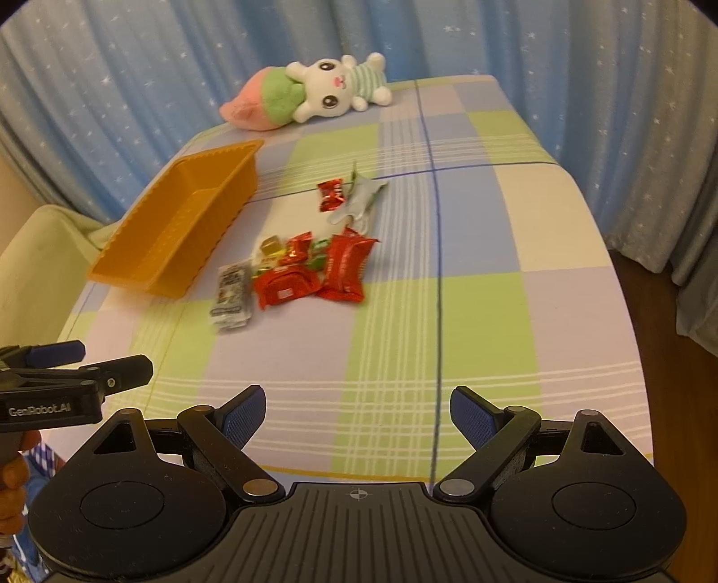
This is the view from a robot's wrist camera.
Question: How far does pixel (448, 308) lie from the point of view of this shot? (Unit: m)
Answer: 0.275 meters.

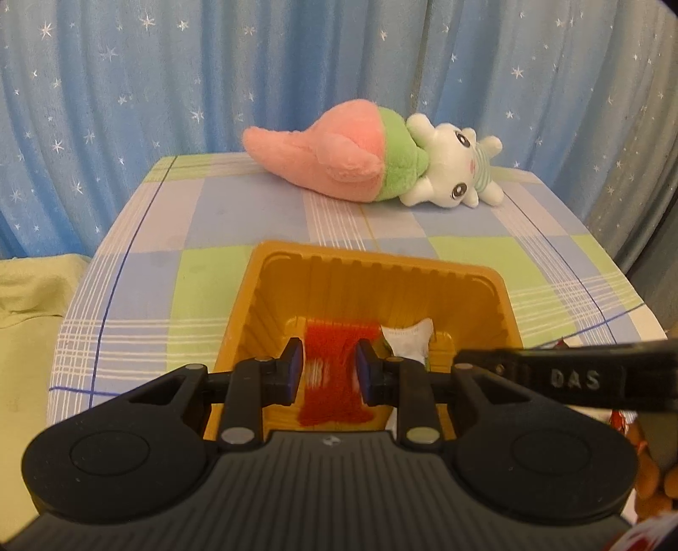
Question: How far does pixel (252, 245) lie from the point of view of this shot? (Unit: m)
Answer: 0.350 meters.

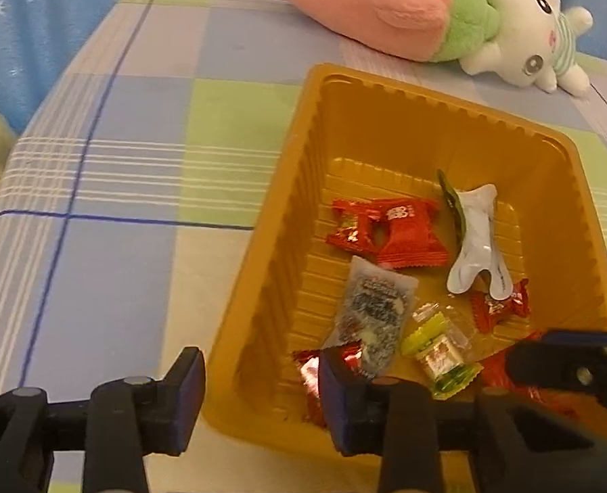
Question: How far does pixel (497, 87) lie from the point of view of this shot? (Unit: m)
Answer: 0.520 meters.

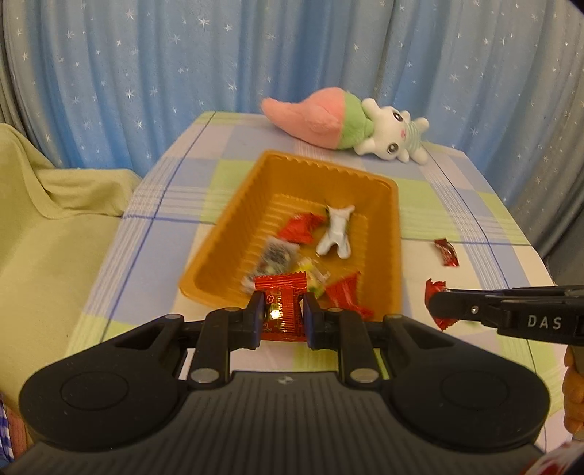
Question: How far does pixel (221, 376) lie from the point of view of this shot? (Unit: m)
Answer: 0.060 meters.

